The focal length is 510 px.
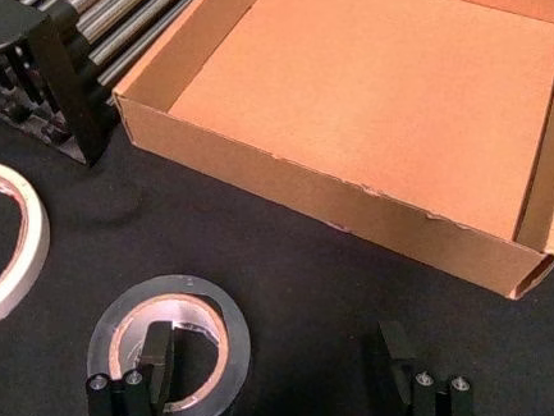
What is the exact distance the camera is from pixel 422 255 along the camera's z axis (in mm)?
222

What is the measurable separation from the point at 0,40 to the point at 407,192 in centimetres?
18.8

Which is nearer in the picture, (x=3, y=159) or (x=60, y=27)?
(x=60, y=27)

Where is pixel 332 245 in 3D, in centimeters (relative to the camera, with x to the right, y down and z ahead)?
(2.5, 1.7, 23.3)

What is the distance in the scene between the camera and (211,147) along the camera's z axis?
233 millimetres

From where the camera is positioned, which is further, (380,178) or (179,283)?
(380,178)

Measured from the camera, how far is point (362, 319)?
214 millimetres

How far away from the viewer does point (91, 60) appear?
0.765 ft

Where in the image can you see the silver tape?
(172, 352)

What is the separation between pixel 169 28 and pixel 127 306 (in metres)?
0.144

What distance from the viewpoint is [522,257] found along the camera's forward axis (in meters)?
0.193

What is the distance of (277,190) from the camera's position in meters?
0.237

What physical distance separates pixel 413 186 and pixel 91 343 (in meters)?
0.163

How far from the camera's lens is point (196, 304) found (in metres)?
0.202

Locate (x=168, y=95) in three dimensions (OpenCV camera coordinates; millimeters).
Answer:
(-60, -62, 272)

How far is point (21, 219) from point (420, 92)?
8.74 inches

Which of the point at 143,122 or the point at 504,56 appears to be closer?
the point at 143,122

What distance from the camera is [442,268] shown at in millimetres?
224
